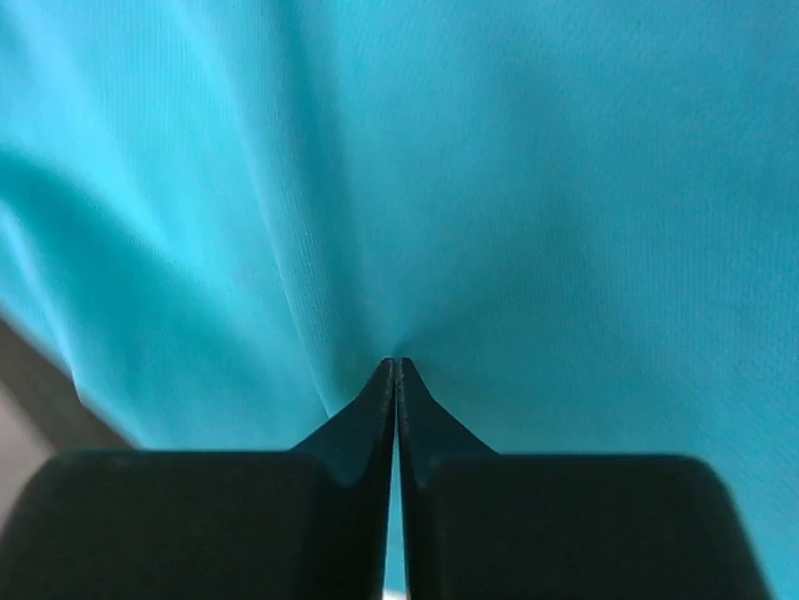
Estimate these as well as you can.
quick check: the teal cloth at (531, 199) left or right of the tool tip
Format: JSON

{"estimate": "right"}

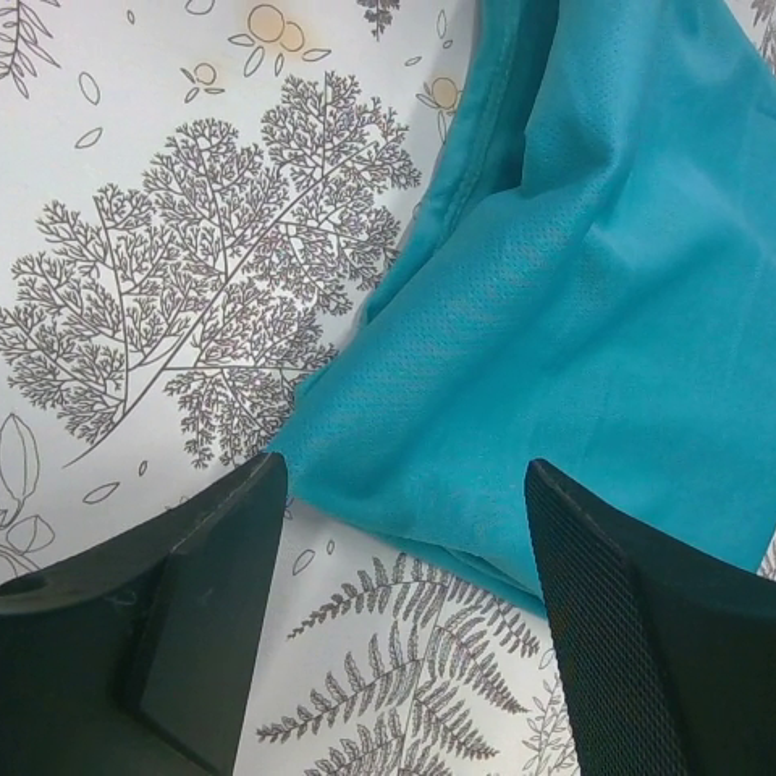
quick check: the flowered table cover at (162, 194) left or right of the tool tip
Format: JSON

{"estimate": "left"}

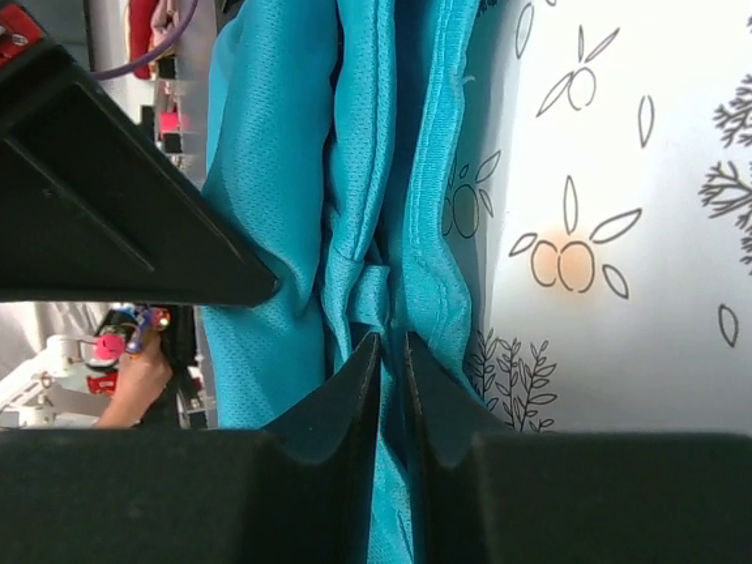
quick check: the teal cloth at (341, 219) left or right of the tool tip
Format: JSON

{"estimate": "left"}

